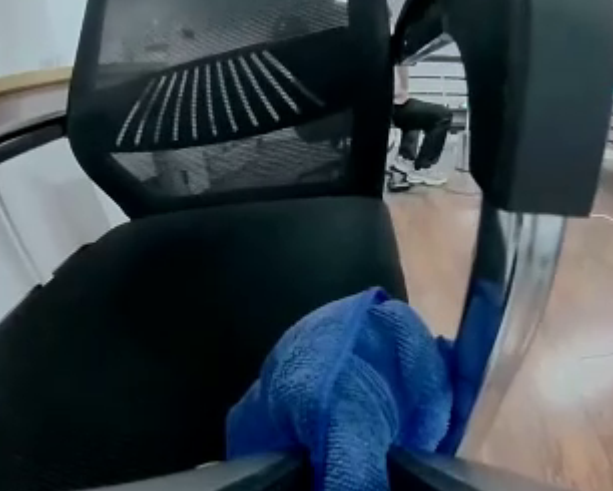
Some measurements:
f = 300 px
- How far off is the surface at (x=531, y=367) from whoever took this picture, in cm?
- 60.2 centimeters.
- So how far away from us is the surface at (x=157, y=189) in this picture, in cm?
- 49.4 centimeters.
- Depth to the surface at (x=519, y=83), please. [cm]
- 4.8 centimeters.
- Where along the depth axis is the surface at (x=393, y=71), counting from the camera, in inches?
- 12.5 inches.
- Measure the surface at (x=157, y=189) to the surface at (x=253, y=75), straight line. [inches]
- 9.5 inches.
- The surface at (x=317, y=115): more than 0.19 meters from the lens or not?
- Yes.
